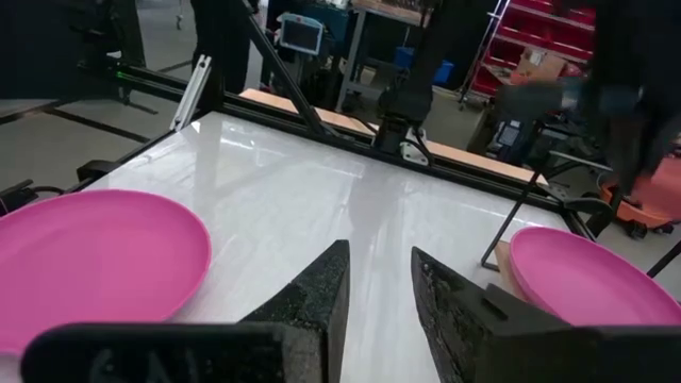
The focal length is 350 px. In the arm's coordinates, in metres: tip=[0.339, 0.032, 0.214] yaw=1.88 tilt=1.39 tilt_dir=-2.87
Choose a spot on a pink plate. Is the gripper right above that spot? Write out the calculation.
Pink plate: pixel (104, 250)
Where the gripper would land: below the picture
Error right in the picture ≈ -0.208 m
Error up in the picture ≈ 0.179 m
Picture right, in the arm's axes = (cos(yaw), sin(yaw)) = (cos(1.88), sin(1.88)) = (-0.304, 0.953)
Picture up, in the arm's axes = (-sin(yaw), cos(yaw)) = (-0.953, -0.304)
Move = error right × picture right + error up × picture up = -0.208 × (-0.304, 0.953) + 0.179 × (-0.953, -0.304) = (-0.107, -0.253) m
Target = tip + move = (0.339, 0.032) + (-0.107, -0.253) = (0.232, -0.221) m
Distance to move = √((-0.107)² + (-0.253)²) = 0.275 m
Lined up (within 0.02 m)? 0.275 ≥ 0.02, so no
